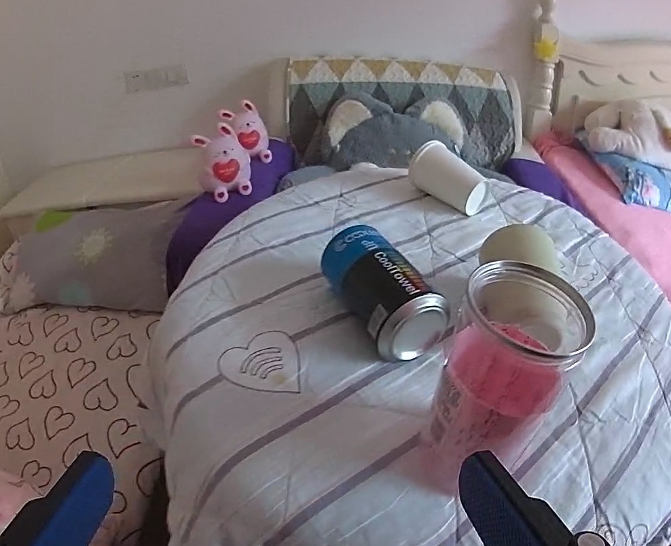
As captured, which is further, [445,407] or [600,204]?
[600,204]

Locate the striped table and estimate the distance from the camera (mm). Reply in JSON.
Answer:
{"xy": [293, 499], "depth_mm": 230}

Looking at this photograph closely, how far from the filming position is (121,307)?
100.2 cm

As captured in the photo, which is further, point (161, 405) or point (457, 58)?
point (457, 58)

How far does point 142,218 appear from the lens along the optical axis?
41.84 inches

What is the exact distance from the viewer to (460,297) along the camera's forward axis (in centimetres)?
38.4

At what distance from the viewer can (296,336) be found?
1.110ft

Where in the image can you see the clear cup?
(504, 377)

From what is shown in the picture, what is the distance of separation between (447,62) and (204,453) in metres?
1.297

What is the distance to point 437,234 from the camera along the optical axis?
0.473 m

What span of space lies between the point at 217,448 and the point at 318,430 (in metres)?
0.072

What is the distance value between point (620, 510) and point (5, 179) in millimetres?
2295

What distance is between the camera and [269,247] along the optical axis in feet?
1.463

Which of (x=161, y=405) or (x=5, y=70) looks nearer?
(x=161, y=405)

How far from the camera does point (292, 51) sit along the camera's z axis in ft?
4.056

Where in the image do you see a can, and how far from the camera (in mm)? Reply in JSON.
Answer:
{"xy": [385, 292], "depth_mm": 302}

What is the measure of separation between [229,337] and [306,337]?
0.212ft

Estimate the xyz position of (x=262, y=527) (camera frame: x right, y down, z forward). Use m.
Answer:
(-0.043, 0.160, 0.228)

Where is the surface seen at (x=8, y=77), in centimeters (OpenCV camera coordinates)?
(-134.2, -92.4, 124.9)

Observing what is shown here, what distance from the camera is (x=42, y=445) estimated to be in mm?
668
